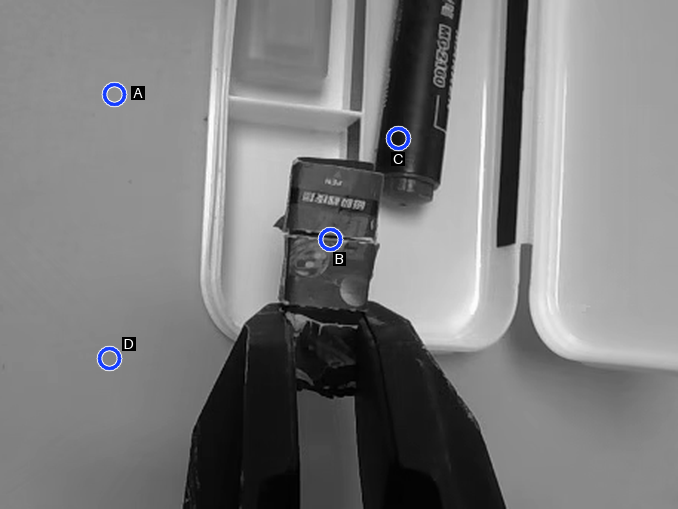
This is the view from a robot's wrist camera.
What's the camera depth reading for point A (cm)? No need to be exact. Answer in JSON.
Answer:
{"result_cm": 16}
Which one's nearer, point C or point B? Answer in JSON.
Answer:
{"result": "point B"}
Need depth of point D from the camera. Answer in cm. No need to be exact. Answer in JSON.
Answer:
{"result_cm": 16}
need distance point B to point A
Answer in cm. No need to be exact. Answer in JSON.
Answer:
{"result_cm": 9}
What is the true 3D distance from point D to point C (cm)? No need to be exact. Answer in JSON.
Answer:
{"result_cm": 10}
